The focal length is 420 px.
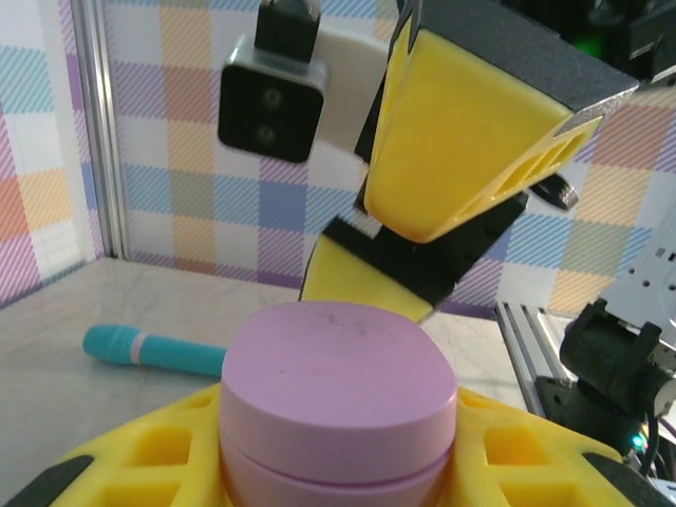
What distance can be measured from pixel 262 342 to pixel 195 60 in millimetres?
733

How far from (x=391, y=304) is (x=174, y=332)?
46.9 centimetres

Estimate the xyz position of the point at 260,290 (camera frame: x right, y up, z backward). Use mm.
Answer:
(-119, -60, -691)

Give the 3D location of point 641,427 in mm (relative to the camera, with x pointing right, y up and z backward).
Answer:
(294, -164, -389)

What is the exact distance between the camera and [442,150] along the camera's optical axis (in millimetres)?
78

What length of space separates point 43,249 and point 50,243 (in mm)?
15

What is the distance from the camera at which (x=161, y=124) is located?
736mm

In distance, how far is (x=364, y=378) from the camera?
6.1cm

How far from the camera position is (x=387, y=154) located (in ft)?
0.270

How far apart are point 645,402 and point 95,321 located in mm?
632

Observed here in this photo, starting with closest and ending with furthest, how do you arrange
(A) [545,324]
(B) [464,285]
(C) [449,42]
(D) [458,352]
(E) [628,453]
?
(C) [449,42], (E) [628,453], (D) [458,352], (A) [545,324], (B) [464,285]

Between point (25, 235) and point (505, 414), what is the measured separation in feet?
2.493

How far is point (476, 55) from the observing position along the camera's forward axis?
0.075 metres

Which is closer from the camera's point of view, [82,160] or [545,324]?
[545,324]

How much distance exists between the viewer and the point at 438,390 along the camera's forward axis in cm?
6.0

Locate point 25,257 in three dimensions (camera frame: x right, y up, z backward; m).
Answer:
(-0.478, -0.004, -0.640)

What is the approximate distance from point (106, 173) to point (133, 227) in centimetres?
11.7

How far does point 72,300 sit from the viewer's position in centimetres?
61.3

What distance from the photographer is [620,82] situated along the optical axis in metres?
0.089

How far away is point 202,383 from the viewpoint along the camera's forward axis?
469 mm

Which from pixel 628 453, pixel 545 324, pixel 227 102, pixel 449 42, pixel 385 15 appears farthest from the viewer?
pixel 545 324

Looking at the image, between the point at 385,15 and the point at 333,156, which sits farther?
the point at 333,156

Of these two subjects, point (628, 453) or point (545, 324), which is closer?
point (628, 453)
